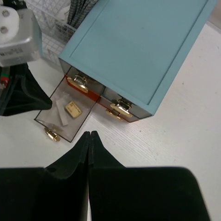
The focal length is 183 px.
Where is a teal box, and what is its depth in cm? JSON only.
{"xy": [143, 41], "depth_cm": 27.6}
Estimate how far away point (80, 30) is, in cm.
27.0
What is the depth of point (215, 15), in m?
0.458
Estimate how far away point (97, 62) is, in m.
0.265
